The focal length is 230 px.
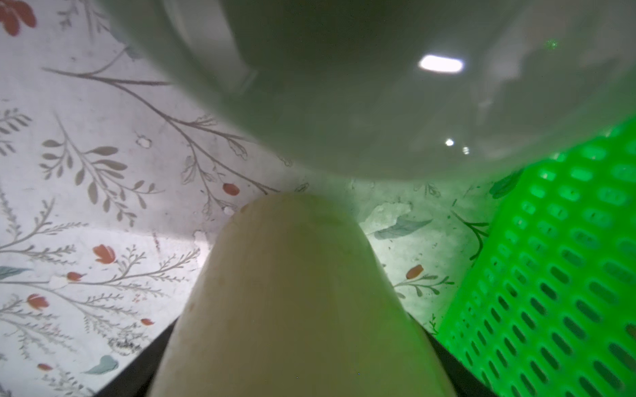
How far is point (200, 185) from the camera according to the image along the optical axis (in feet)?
0.347

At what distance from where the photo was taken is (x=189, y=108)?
0.093 meters

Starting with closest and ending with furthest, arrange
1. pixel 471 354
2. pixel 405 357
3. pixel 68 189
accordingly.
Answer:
pixel 405 357, pixel 68 189, pixel 471 354

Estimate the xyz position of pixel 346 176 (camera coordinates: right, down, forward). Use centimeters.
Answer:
(1.3, -1.0, 11.1)

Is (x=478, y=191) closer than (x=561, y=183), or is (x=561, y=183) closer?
(x=561, y=183)

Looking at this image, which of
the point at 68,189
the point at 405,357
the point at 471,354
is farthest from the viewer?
the point at 471,354

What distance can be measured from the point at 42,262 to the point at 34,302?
3.2 cm

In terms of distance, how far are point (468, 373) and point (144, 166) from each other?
0.454 ft

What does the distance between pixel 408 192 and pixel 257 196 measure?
77 mm

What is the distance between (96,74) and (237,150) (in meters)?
0.061

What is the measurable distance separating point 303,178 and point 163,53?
73mm

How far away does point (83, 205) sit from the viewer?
103 mm

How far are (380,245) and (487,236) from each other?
59 mm

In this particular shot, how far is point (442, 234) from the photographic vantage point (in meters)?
0.132

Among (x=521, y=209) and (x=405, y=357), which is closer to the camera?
(x=405, y=357)

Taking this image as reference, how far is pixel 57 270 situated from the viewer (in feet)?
0.377

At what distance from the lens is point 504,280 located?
0.115 meters

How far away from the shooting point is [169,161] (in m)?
0.100

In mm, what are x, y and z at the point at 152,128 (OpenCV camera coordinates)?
(-72, -29, 94)

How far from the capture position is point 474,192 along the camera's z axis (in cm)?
12.3

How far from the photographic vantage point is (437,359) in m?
0.070

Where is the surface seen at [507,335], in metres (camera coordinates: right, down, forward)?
(0.083, 0.056, 0.107)

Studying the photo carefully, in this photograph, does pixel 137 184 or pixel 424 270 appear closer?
pixel 137 184
